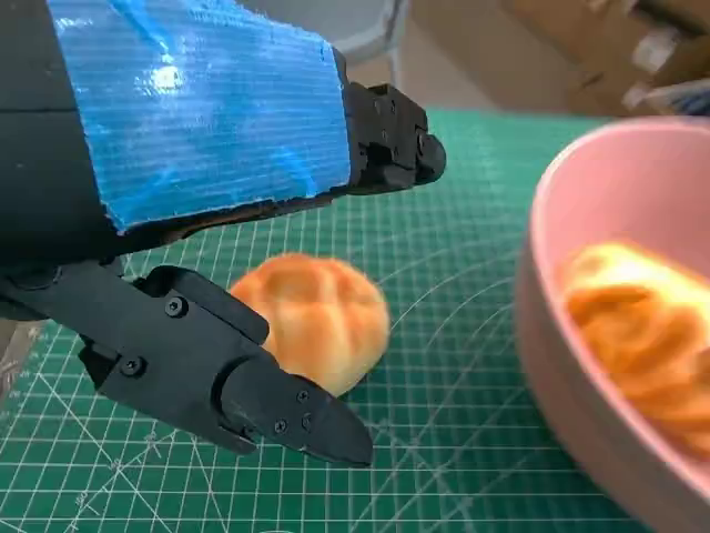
the spot at (417,472) depth value (inches) = 7
the spot at (688,249) minus the spot at (150,475) depth (inches) = 2
the spot at (75,485) z distance from camera (inches) = 7
true distance the spot at (688,249) to the spot at (221,513) (inches) = 10
